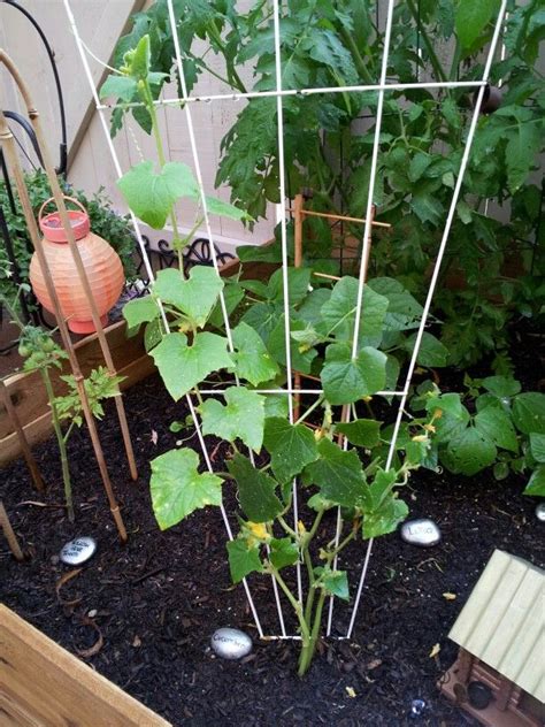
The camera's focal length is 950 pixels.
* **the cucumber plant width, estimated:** 0.42 metres
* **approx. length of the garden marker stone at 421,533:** 0.07 metres
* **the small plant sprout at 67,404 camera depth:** 1.66 metres
